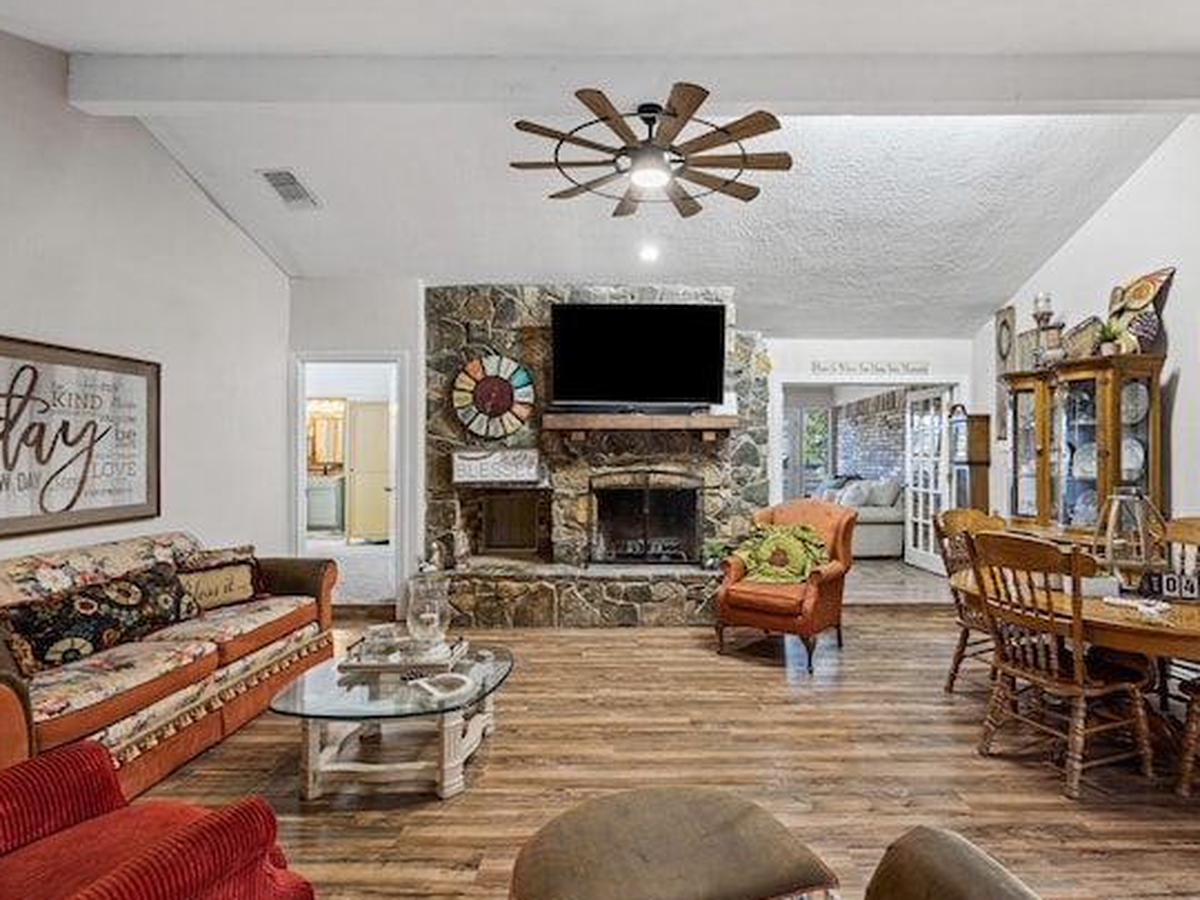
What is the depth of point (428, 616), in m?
2.895
